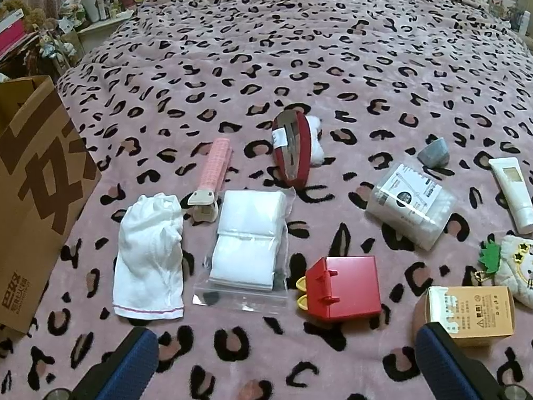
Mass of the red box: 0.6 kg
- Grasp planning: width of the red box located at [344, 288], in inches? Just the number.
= 2.4
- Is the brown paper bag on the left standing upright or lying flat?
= Standing upright
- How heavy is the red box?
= The red box has a mass of 0.6 kg.
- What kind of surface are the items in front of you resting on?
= A pink leopard-print blanket
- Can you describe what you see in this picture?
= Various small items, including a white glove-like cloth, a clear packet of white material, a red box and a yellowish carton, are spread out on a pink leopard-print blanket, with a brown paper bag at the left.
